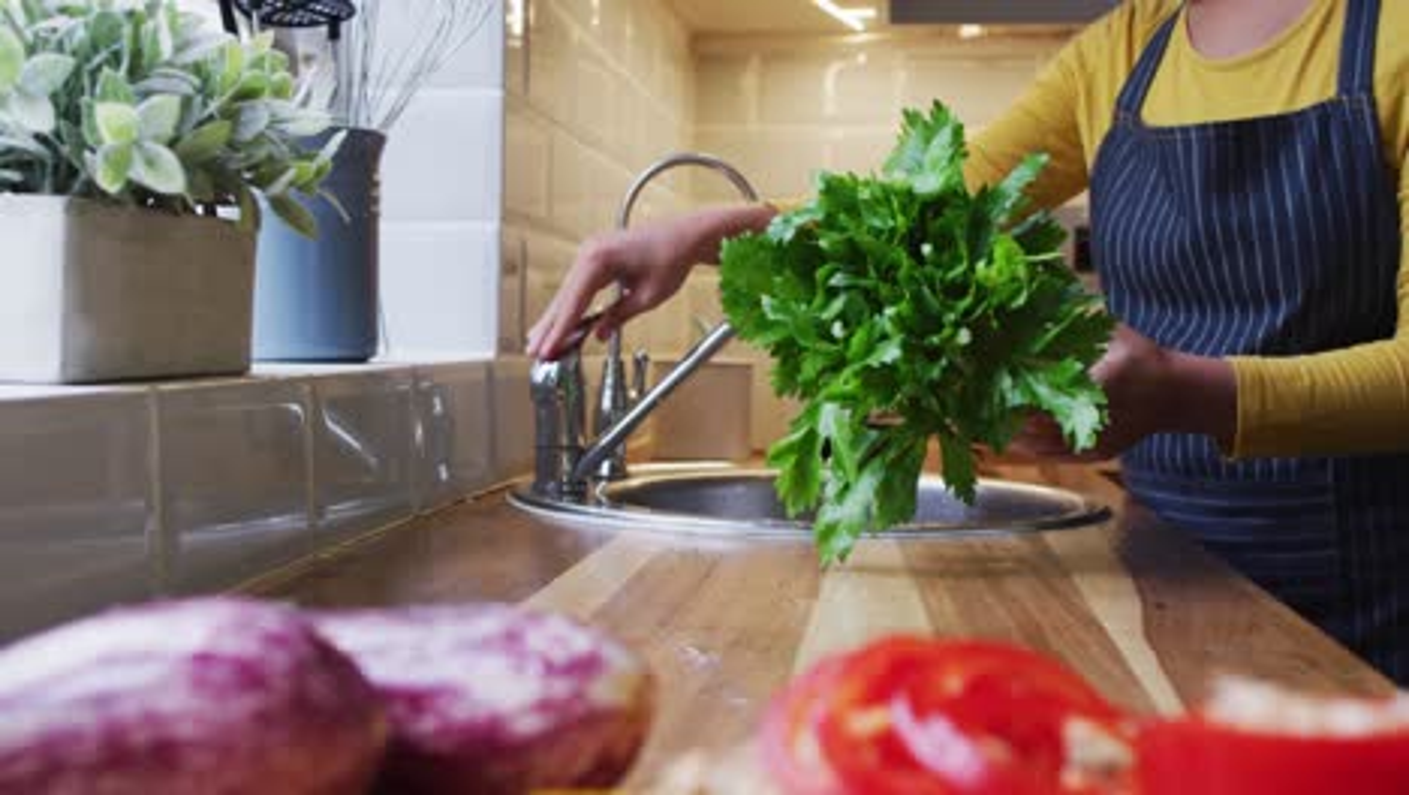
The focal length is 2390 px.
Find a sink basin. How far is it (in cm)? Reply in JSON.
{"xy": [769, 516], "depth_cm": 198.1}
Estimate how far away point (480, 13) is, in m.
1.839
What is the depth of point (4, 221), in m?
1.267
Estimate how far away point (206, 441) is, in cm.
132.8
